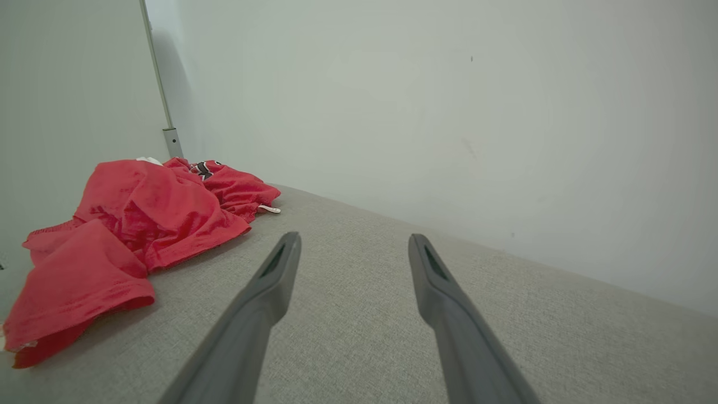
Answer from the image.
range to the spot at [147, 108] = 821mm
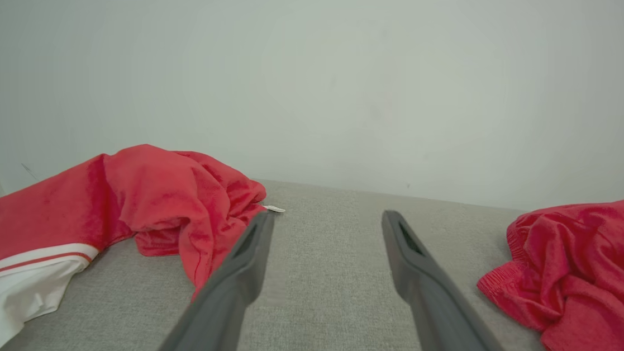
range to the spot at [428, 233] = 323mm
